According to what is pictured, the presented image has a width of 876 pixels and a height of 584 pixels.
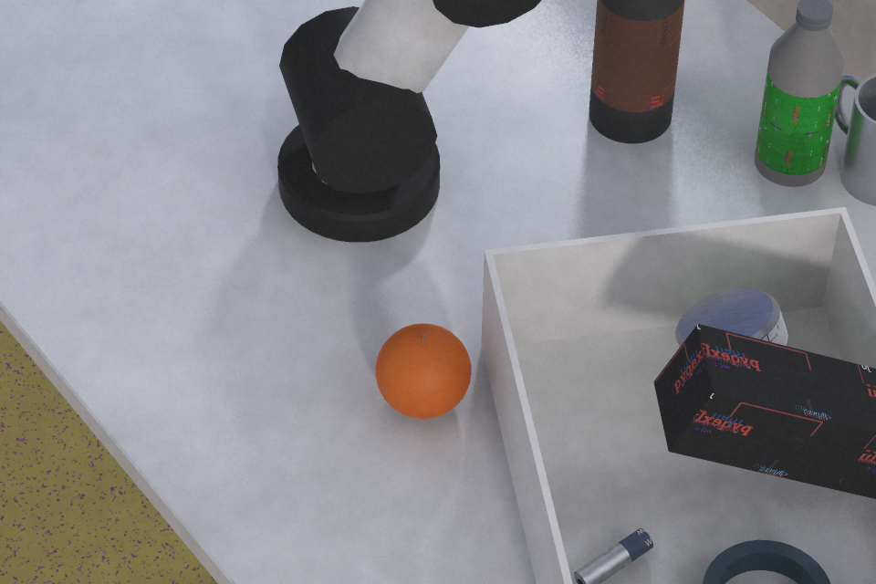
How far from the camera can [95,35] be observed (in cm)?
228.5

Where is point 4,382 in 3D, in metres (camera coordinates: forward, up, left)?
(2.921, -0.109, 0.523)

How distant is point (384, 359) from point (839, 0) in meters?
0.680

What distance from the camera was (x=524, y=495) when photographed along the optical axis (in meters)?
1.888

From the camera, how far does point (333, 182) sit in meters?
2.058

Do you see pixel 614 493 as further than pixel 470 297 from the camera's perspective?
No

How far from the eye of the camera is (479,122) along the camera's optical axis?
2.212m

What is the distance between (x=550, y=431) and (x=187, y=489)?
29.8 cm

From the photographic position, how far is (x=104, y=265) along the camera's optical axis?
6.870 ft

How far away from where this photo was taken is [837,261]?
2003 millimetres

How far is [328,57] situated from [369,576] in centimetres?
44.9

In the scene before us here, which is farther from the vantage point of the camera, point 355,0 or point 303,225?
point 355,0

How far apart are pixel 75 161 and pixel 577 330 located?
19.23 inches

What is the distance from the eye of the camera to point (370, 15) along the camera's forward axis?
2.003m

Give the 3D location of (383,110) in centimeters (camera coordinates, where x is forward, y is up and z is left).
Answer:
(201.1, 15.0, 4.5)

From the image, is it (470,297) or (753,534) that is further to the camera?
(470,297)

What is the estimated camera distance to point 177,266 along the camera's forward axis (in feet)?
6.869
